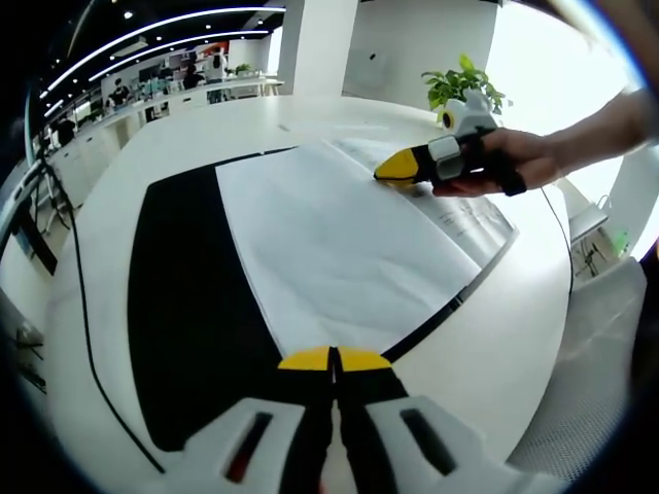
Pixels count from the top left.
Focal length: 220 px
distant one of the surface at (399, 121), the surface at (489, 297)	the surface at (399, 121)
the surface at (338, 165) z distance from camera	11 inches
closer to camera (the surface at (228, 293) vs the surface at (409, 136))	the surface at (228, 293)
